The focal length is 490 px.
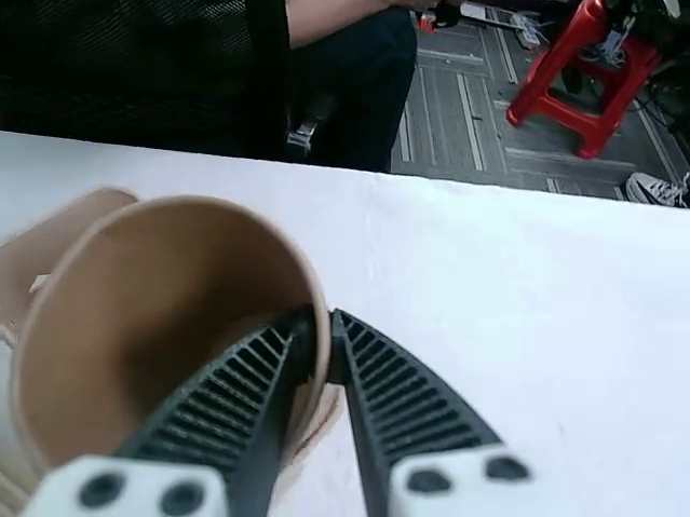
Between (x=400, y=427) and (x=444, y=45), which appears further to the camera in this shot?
(x=444, y=45)

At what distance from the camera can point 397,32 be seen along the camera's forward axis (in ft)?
2.046

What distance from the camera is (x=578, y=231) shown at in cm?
46.9

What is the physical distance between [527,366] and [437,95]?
1.428 metres

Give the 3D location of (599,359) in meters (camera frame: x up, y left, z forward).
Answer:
(-0.083, -0.208, 0.396)

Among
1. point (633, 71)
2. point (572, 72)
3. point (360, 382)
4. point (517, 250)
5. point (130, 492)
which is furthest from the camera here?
point (572, 72)

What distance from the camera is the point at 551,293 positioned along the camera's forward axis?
16.72 inches

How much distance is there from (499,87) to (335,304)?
1.589 meters

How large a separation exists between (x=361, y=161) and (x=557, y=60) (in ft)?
3.218

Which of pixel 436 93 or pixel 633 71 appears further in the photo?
pixel 436 93

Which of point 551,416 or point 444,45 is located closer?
point 551,416

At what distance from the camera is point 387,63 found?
25.13 inches

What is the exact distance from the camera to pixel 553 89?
1592 mm

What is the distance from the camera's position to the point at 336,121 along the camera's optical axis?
2.227ft

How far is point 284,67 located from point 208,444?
1.549ft

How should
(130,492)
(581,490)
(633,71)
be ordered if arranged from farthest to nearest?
1. (633,71)
2. (581,490)
3. (130,492)

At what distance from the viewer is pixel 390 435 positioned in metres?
0.089

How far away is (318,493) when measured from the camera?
1.021ft

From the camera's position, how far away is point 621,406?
0.376 m

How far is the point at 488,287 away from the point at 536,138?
1357 mm

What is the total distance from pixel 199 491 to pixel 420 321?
0.328m

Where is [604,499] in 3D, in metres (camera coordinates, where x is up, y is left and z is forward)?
(-0.167, -0.180, 0.336)

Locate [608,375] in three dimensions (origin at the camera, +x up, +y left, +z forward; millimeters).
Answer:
(-94, -212, 389)
